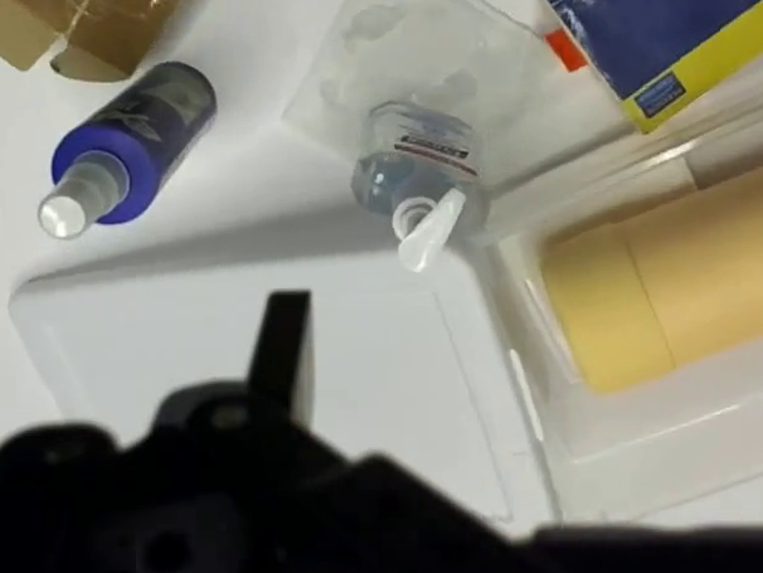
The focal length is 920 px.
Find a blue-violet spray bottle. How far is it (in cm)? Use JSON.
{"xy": [132, 141], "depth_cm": 43.1}
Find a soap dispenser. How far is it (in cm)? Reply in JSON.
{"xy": [424, 165], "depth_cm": 45.6}
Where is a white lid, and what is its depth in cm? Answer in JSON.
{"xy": [378, 373], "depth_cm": 51.2}
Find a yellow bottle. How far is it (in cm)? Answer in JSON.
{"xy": [754, 248], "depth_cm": 50.6}
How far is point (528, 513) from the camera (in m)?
0.542
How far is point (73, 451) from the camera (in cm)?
10.6
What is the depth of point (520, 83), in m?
0.551
